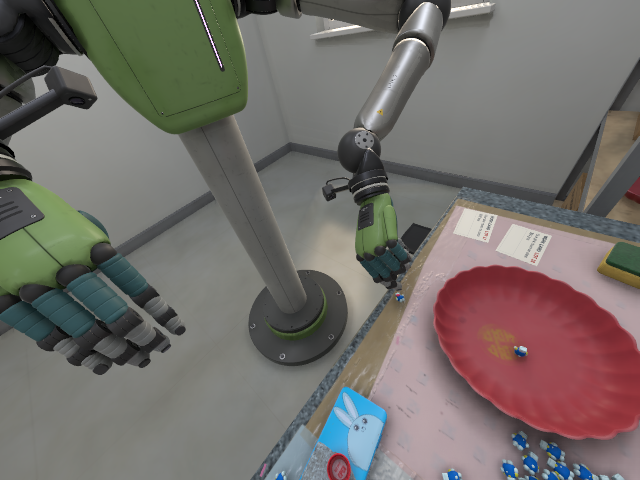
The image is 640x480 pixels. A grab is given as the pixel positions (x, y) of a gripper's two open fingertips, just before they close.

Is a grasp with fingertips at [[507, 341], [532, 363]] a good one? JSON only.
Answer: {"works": true}

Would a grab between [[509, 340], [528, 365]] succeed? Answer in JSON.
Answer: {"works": true}

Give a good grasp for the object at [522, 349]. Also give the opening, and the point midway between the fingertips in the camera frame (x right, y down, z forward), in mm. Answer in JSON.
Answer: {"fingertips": [[512, 363], [525, 342]], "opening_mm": 43, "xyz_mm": [295, 167, 354]}

